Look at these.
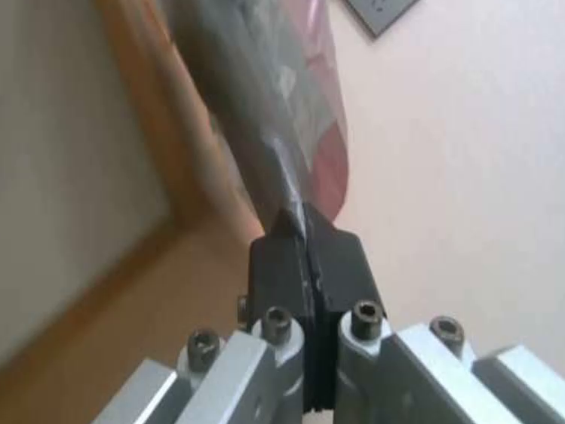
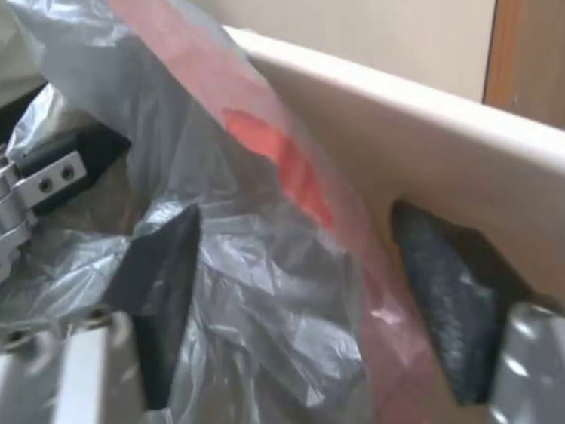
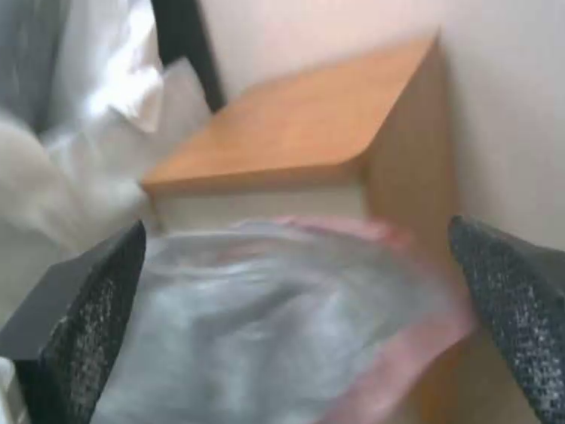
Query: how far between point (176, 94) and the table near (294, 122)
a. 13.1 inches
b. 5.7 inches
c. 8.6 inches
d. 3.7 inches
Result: a. 13.1 inches
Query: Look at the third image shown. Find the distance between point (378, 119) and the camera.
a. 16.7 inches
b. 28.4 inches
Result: a. 16.7 inches
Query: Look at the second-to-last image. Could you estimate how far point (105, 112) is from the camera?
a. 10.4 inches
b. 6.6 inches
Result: b. 6.6 inches
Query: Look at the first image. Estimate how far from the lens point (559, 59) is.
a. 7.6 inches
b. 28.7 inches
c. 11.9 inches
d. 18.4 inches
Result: d. 18.4 inches
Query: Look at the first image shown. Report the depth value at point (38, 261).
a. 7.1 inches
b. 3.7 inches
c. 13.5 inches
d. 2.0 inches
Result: a. 7.1 inches
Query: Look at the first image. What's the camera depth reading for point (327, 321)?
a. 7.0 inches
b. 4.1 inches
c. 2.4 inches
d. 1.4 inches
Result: b. 4.1 inches
